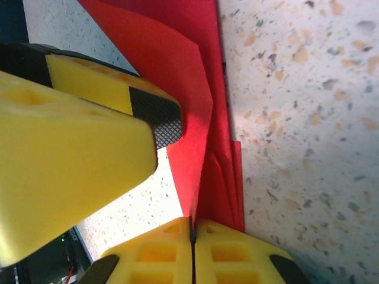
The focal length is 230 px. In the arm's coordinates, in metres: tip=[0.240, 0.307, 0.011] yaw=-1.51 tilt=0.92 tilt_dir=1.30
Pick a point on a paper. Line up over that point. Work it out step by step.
Paper: at (190, 77)
Spot straight below the gripper: (205, 224)
Gap right in the picture ≈ -0.001 m
Gap up in the picture ≈ 0.059 m
Picture right, in the arm's axes = (cos(yaw), sin(yaw)) = (cos(-1.51), sin(-1.51)) = (0.061, -0.998)
Picture up, in the arm's axes = (-sin(yaw), cos(yaw)) = (0.998, 0.061)
Move = gap right · picture right + gap up · picture up = -0.001 · (0.061, -0.998) + 0.059 · (0.998, 0.061) = (0.059, 0.005) m
New position = tip + move = (0.240, 0.307) + (0.059, 0.005) = (0.299, 0.312) m
Length of the move = √(0.059² + 0.005²) = 0.059 m
Already lined up (within 0.02 m)? 0.059 ≥ 0.02, so no
